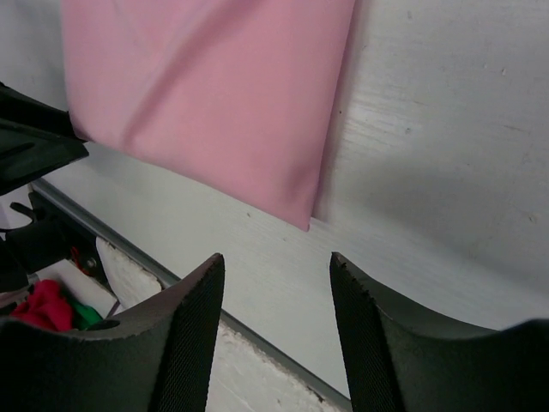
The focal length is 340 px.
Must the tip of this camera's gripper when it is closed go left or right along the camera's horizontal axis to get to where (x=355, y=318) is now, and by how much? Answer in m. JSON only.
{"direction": "right", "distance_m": 0.023}

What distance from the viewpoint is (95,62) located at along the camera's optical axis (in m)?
0.241

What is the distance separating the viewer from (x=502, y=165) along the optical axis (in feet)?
0.428

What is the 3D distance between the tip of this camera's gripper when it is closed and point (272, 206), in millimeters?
49

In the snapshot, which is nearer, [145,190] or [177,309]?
[177,309]

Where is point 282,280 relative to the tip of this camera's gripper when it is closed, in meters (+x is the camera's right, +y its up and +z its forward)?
(0.002, -0.031, 0.090)

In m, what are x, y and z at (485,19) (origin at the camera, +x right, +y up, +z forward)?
(0.071, 0.067, 0.117)

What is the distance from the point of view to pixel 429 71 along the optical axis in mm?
133

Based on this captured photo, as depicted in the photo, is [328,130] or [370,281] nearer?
[370,281]

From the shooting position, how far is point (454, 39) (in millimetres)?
124

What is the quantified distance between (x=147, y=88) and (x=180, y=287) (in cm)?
15.9

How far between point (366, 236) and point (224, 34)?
12.9 centimetres

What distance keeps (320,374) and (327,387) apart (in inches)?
0.45

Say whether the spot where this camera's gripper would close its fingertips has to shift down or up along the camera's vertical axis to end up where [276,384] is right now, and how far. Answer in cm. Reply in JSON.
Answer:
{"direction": "down", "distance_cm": 12.9}

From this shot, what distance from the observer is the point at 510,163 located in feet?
0.421

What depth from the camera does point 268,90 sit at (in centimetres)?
17.4

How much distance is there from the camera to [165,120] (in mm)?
215

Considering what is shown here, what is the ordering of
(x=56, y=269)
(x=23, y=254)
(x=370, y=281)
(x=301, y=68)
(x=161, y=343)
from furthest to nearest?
(x=56, y=269) → (x=23, y=254) → (x=301, y=68) → (x=370, y=281) → (x=161, y=343)

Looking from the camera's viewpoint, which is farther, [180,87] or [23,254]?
[23,254]

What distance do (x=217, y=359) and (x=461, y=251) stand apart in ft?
0.880

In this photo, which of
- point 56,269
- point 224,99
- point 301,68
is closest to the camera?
point 301,68

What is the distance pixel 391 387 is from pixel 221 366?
1.000 ft

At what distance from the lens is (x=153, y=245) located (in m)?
0.345

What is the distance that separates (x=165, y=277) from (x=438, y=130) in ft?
0.984

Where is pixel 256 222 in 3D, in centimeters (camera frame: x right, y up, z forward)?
(-1.7, -0.8, 23.3)

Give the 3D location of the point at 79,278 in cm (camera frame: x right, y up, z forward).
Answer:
(-33.4, -11.1, 55.3)

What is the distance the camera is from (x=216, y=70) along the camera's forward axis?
184 millimetres
